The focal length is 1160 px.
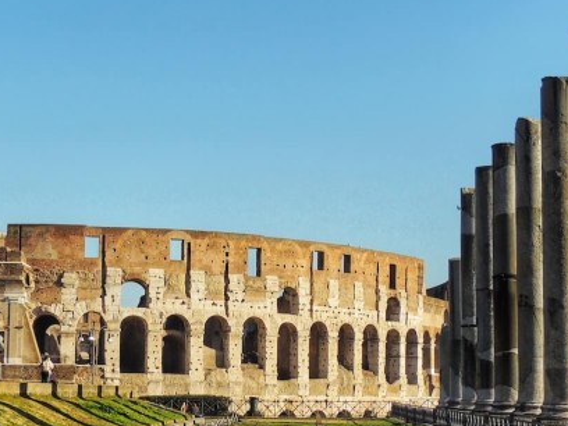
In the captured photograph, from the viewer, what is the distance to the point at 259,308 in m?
46.1

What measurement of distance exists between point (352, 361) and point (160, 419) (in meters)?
21.6

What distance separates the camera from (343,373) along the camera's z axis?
1943 inches

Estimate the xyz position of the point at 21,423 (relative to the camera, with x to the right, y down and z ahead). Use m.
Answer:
(-4.30, 3.46, 18.75)

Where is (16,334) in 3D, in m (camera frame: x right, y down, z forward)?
(-8.00, 3.63, 34.23)

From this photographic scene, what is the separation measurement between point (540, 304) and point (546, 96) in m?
4.12

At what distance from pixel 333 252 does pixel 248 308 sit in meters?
5.37

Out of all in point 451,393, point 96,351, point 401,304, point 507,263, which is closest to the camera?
point 507,263

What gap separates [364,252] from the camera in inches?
2003

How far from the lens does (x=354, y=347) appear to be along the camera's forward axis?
164 feet

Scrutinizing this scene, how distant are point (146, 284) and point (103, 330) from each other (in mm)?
2390

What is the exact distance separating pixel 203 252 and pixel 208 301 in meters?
1.90

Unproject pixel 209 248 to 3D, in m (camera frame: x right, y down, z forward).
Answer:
(-2.90, 1.39, 45.08)

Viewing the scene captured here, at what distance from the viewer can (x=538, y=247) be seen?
811 inches

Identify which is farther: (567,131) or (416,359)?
(416,359)

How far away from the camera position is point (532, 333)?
20598mm

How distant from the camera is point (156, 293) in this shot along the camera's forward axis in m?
44.0

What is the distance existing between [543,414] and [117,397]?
1770 cm

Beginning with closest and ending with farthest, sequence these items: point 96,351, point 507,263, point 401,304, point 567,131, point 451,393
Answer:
point 567,131
point 507,263
point 451,393
point 96,351
point 401,304

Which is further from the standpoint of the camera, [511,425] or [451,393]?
[451,393]

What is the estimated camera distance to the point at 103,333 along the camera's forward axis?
142ft

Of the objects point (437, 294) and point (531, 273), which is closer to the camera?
point (531, 273)

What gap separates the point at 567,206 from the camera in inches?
697
